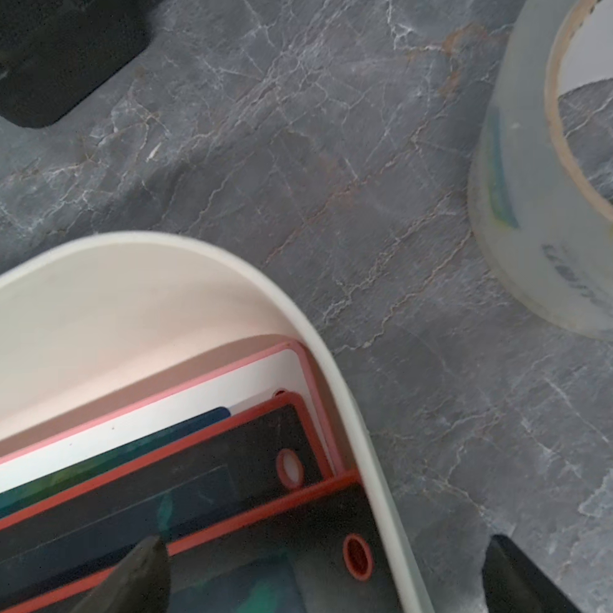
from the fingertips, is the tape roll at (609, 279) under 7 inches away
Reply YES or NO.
YES
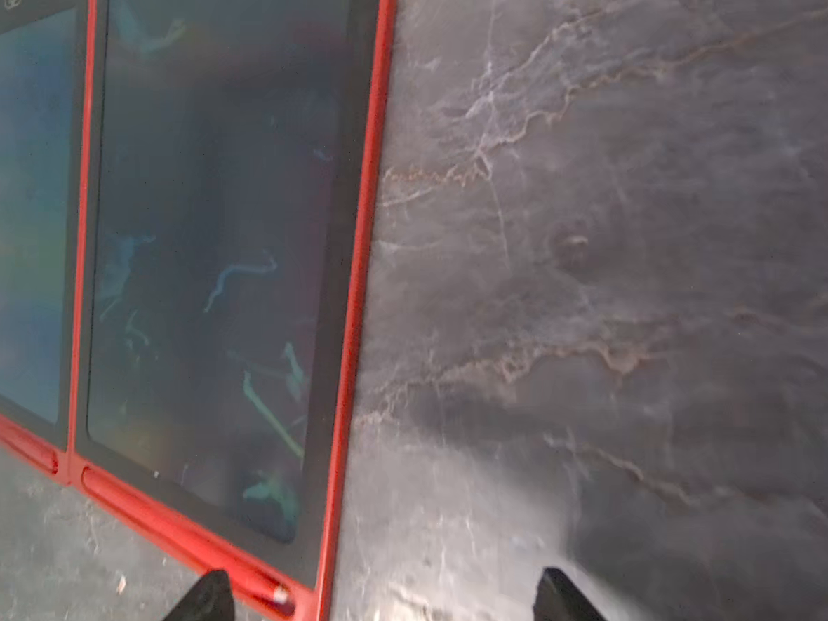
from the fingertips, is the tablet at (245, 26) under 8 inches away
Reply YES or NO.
YES
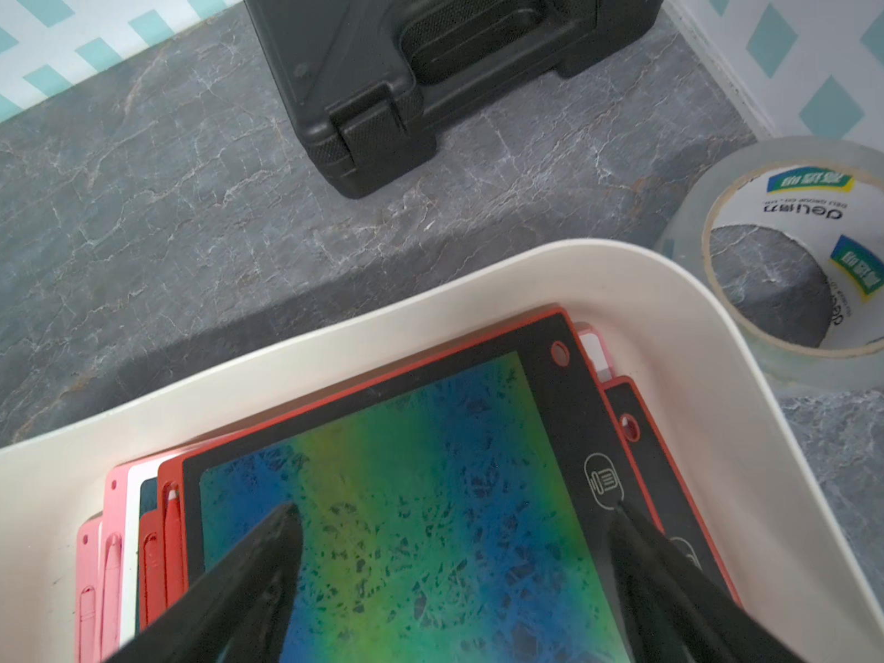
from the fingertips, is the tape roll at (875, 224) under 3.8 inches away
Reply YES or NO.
NO
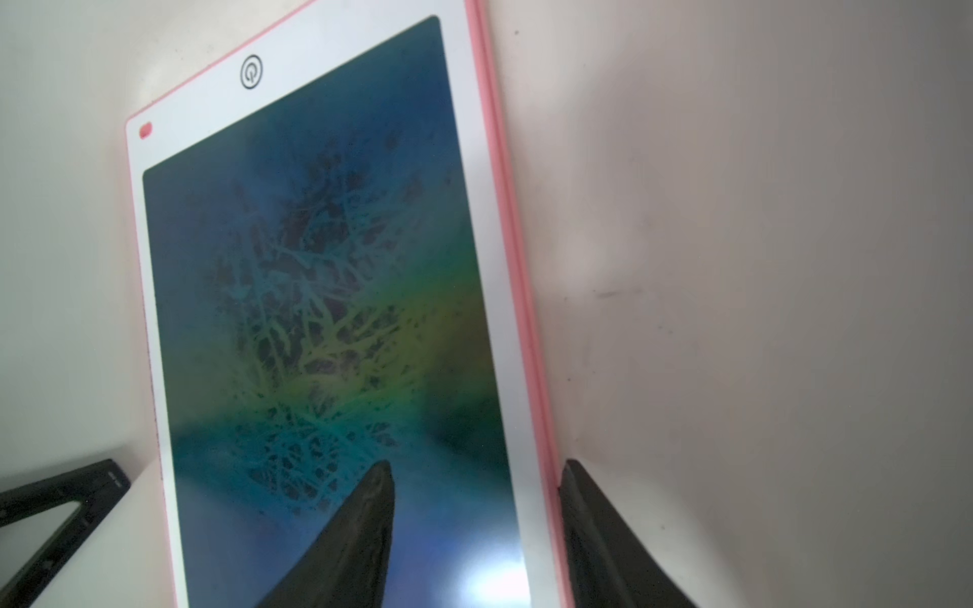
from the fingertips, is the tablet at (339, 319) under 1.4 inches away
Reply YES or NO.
NO
